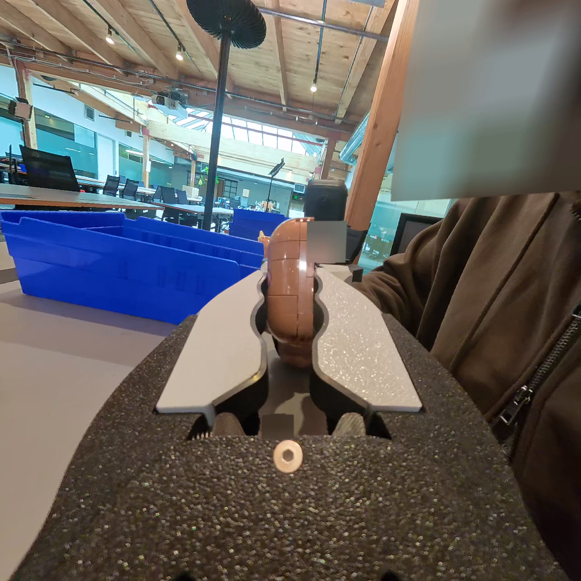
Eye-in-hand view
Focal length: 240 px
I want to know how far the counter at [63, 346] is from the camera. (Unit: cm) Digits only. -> 23.8
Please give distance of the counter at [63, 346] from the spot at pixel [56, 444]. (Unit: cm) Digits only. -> 12.1
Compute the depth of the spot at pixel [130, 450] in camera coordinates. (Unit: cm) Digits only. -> 5.4
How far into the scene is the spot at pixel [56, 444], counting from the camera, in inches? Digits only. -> 6.1
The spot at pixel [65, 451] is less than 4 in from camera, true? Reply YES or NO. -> NO
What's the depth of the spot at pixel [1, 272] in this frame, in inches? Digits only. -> 14.1
